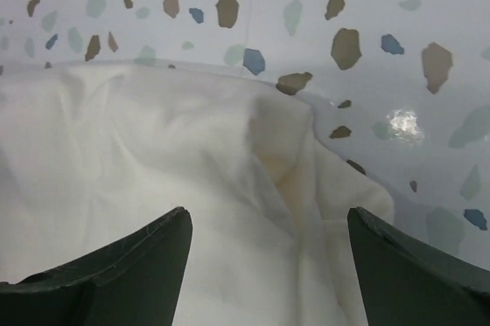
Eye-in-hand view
How far left or right should I steer the arm to line up with the thin fabric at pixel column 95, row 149 in centimetres?
=> 11.3 to the left
how far do the fingers have to go forward to get to the thin fabric
Answer in centimetres. Number only.
=> 7.2
